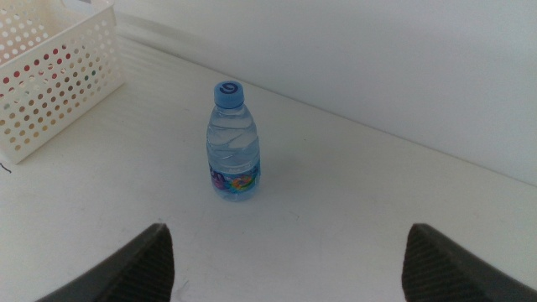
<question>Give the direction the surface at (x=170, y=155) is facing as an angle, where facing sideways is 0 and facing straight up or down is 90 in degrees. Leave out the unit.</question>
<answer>90</answer>
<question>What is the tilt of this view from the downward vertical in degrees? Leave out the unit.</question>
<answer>45</answer>
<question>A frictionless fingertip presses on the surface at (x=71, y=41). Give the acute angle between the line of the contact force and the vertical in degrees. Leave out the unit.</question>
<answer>85</answer>
